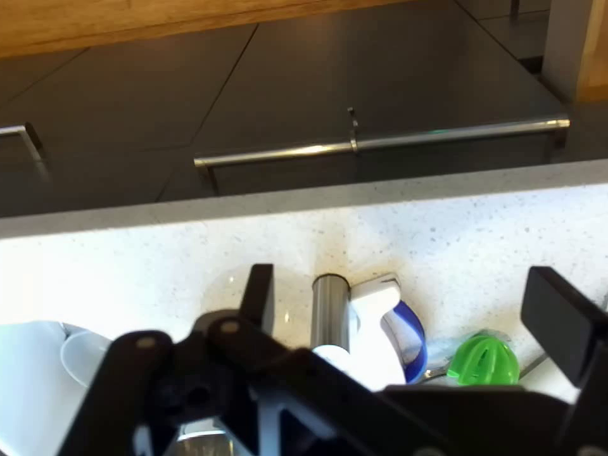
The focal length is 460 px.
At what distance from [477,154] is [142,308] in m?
0.343

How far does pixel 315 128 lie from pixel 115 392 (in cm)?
47.2

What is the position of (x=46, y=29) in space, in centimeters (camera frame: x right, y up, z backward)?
(-65.0, 50.2, -118.4)

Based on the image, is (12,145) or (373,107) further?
(12,145)

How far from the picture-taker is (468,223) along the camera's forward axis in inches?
14.67

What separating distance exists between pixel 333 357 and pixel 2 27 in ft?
4.244

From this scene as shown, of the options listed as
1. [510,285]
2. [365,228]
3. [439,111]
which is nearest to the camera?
[365,228]

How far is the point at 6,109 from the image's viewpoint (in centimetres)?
78.1

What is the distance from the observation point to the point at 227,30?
3.461 feet

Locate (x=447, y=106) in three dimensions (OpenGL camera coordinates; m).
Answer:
(0.166, 0.141, -0.536)

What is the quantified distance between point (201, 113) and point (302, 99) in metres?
0.139

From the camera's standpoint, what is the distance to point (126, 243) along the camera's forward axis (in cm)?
40.0

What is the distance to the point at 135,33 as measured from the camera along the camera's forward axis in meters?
1.181

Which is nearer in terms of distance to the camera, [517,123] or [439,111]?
[517,123]

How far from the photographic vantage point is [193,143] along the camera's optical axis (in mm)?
551

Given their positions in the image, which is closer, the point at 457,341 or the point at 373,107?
the point at 457,341

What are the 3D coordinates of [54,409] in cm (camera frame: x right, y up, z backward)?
(-39.8, -29.0, -74.7)

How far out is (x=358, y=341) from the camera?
0.439 metres

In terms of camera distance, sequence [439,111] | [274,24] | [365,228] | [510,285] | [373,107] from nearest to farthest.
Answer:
[365,228] → [510,285] → [439,111] → [373,107] → [274,24]

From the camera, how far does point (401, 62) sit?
0.689m

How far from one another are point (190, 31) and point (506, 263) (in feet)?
3.167

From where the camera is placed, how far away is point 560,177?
360 millimetres

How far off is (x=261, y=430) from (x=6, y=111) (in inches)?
33.96
